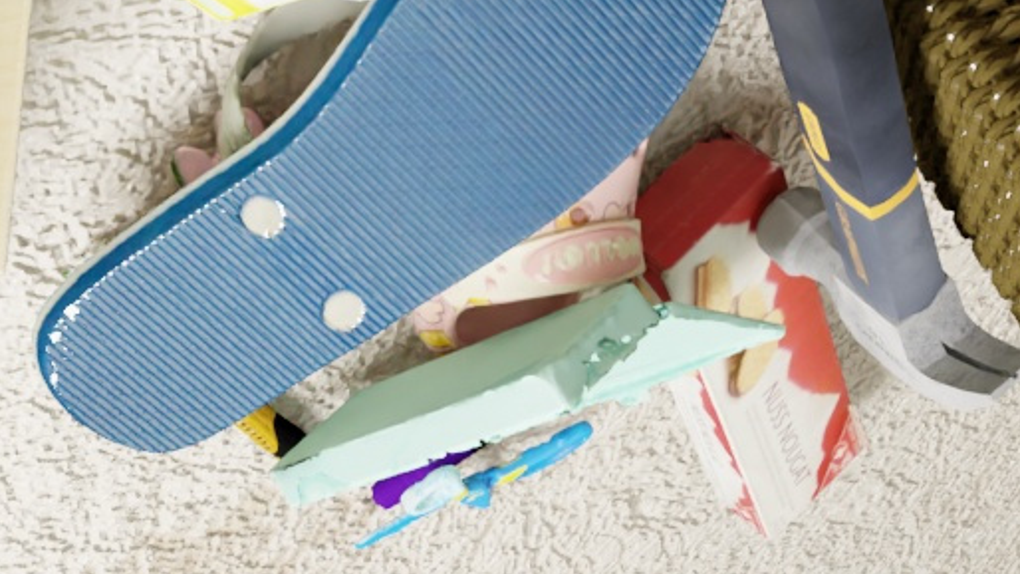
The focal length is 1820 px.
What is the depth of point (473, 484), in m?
0.846
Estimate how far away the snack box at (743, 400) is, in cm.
86.3
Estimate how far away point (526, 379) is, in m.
0.710
